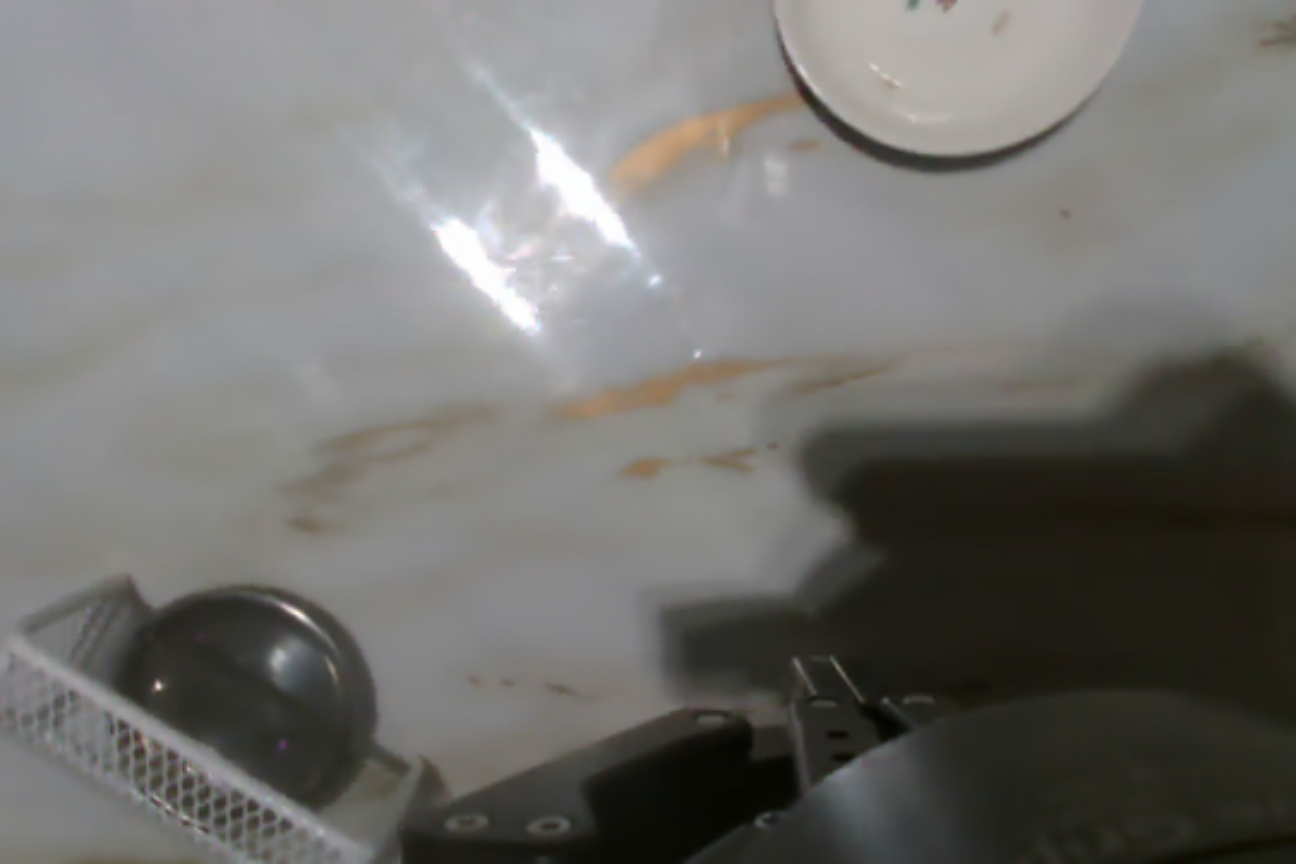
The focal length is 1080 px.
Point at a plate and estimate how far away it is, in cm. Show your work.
Position in the image: (954, 75)
Endpoints: (802, 78), (1102, 78)
Apparent size = 1102 − 802 = 300 px
Real size ≈ 8.4 cm
Distance = focal length × real size / apparent size = 1080 × 8.4 / 300 = 30.2 cm
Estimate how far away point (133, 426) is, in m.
0.34
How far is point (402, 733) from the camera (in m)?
0.35
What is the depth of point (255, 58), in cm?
32.6
